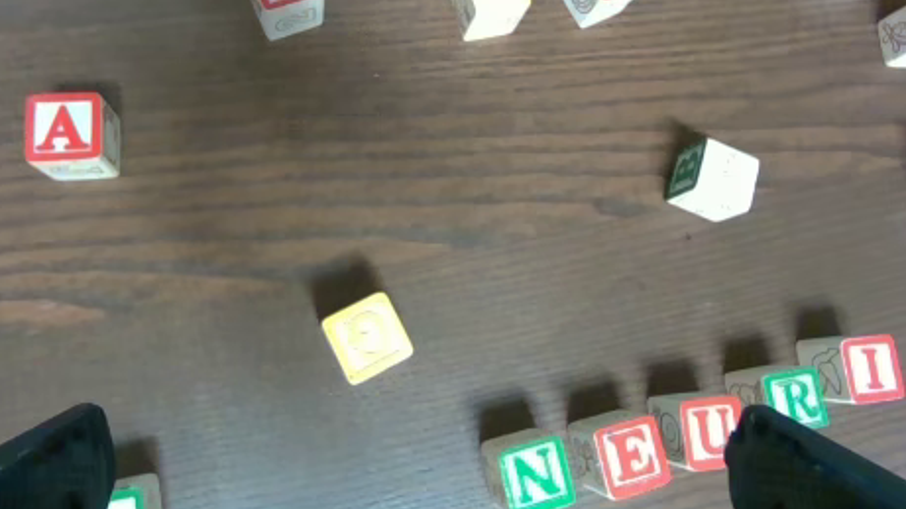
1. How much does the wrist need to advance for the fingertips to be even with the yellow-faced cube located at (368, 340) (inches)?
5.8 inches
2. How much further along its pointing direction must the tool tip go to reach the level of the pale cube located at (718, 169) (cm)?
22.2 centimetres
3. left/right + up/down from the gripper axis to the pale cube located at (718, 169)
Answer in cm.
right by 15.0 centimetres and down by 4.5 centimetres
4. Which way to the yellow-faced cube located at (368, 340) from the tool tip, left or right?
left
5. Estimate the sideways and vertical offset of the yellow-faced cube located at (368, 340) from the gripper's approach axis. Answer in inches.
left by 0.8 inches and down by 3.7 inches
